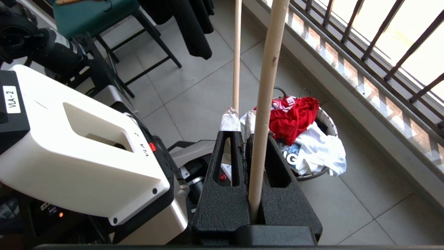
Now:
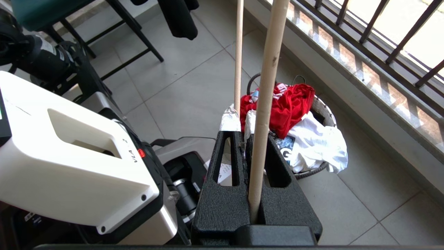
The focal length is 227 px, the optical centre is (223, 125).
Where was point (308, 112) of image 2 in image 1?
[313, 122]
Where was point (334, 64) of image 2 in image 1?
[338, 77]
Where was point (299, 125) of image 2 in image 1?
[305, 134]
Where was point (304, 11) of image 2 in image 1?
[312, 27]
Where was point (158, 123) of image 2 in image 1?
[176, 125]
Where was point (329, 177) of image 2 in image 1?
[331, 178]
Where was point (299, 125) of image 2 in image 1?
[305, 133]
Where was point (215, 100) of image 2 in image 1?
[229, 104]
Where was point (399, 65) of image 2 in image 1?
[396, 81]
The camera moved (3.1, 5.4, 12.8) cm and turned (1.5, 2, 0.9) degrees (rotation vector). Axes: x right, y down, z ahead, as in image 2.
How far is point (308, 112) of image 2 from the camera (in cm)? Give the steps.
Same point in image 1: (313, 122)
Lens distortion: small
With the camera's turn undone = (313, 122) rotated by (-1.5, -2, -0.9) degrees = (304, 127)
Disparity in y = 127 − 112 = 15 px
Pixels from centre = 127 − 125 = 2 px
Depth = (focal length × move down − pixels from centre × move ahead) ÷ disparity = (227 × 5.4 − 2 × 12.8) ÷ 15 = (1225.8 − 25.6) ÷ 15 = 1200.2 ÷ 15 = 80.0 cm
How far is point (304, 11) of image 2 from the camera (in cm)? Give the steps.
Same point in image 1: (312, 27)
Lens distortion: small
With the camera's turn undone = (312, 27) rotated by (-1.5, -2, -0.9) degrees = (301, 34)
Disparity in y = 34 − 11 = 23 px
Pixels from centre = 34 − 125 = -91 px
Depth = (focal length × move down − pixels from centre × move ahead) ÷ disparity = (227 × 5.4 − (-91) × 12.8) ÷ 23 = (1225.8 − (-1164.8)) ÷ 23 = 2390.6 ÷ 23 = 103.9 cm
